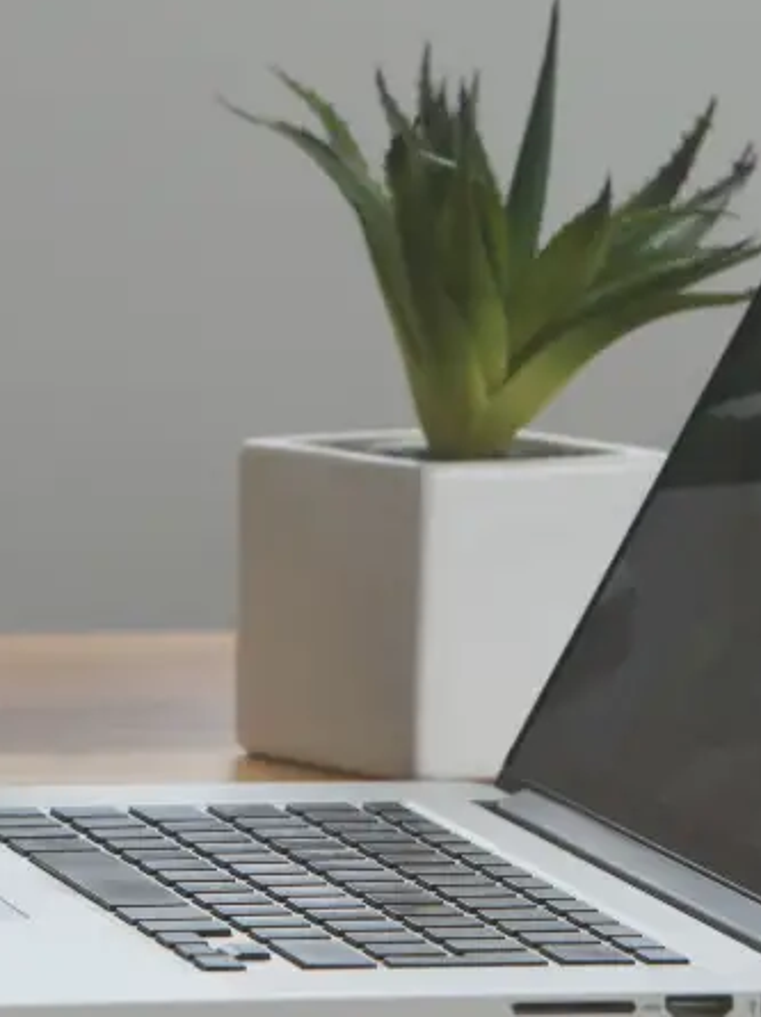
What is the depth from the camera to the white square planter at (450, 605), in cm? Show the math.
Edges: (237, 464), (662, 464)
True span across the view ≈ 10.1 cm
Span in the image = 662 − 237 = 425 px
Focal length ≈ 6670 px
Distance = focal length × true span ÷ span in the image = 6670 × 10.1 ÷ 425 = 158.5 cm
